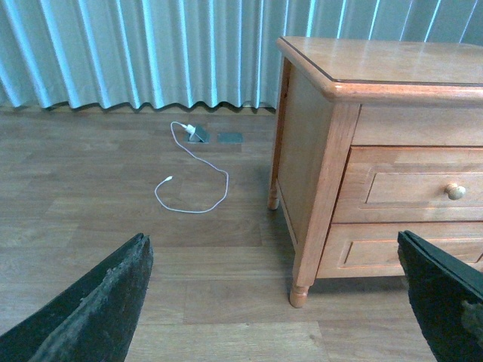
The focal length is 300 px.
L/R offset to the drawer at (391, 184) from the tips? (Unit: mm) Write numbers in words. Two hundred thirty-four millimetres right
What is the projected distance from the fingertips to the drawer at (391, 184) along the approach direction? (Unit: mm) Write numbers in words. Three hundred forty-three millimetres
